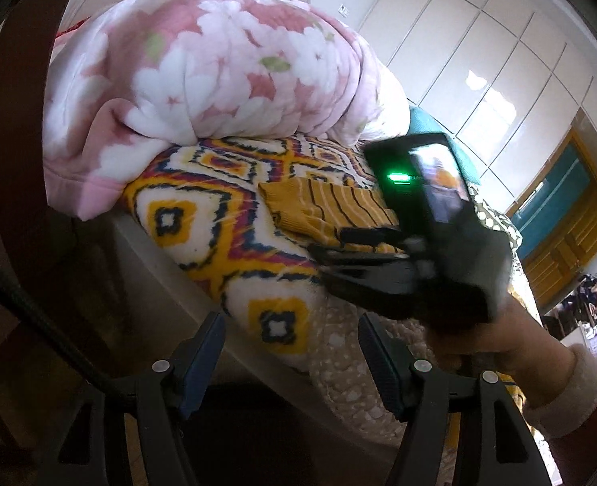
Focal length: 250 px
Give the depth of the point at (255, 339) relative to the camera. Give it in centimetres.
Approx. 17.2 cm

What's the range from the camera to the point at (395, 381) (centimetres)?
Approx. 6.7 cm

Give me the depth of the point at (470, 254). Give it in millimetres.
Approx. 115 mm

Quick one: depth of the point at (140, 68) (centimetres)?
Approx. 16.3 cm

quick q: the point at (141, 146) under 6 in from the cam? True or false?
False

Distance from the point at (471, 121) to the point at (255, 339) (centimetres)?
Approx. 239.7 cm

